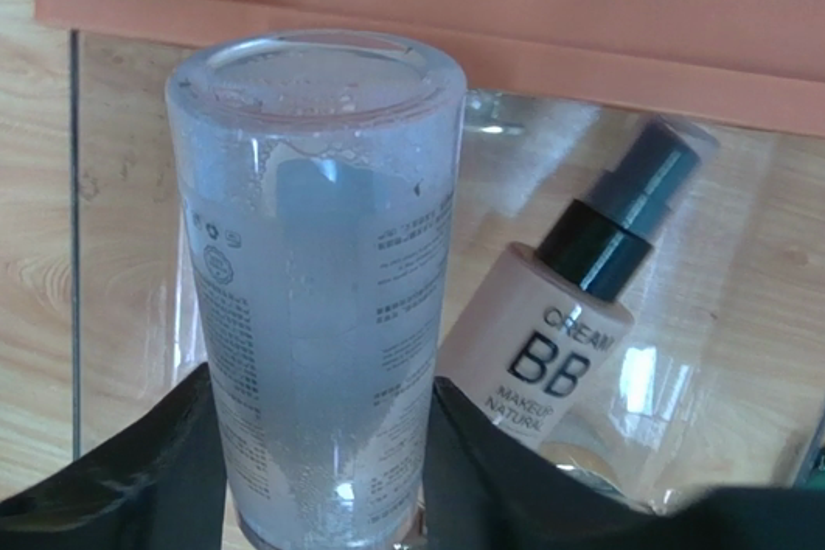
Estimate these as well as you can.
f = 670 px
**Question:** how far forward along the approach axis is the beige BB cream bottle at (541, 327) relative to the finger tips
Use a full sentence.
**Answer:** The remaining forward travel before the fingers are even with the beige BB cream bottle at (541, 327) is 1.5 cm.

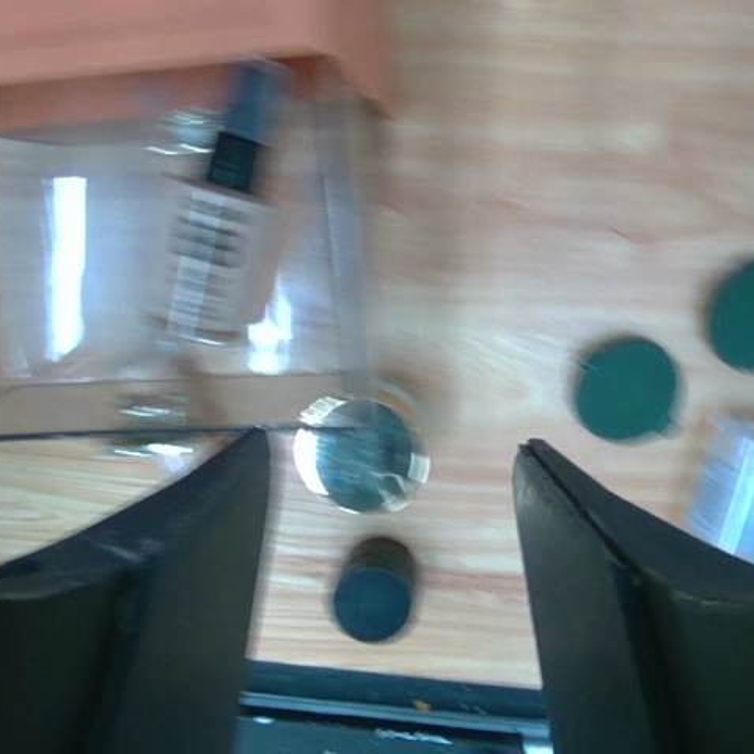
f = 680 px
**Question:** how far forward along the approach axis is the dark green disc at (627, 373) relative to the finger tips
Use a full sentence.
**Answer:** The remaining forward travel before the fingers are even with the dark green disc at (627, 373) is 12.7 cm.

